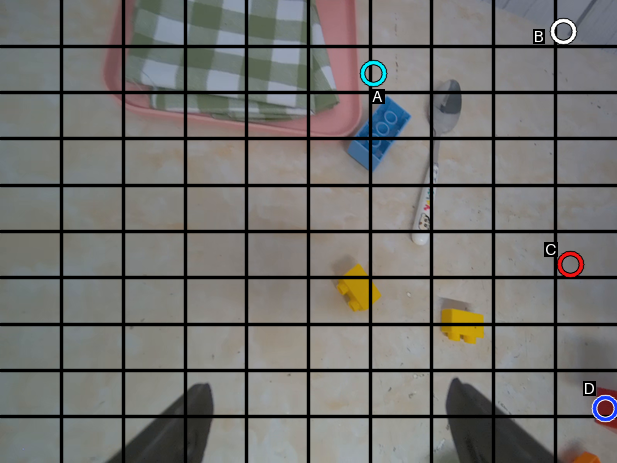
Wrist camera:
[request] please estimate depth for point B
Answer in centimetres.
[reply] 45.5 cm
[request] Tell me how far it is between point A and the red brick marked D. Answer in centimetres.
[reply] 46.8 cm
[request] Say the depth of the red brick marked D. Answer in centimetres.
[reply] 26.6 cm
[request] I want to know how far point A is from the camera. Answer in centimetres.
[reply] 34.8 cm
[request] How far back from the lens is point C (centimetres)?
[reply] 31.6 cm
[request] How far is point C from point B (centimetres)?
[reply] 41.6 cm
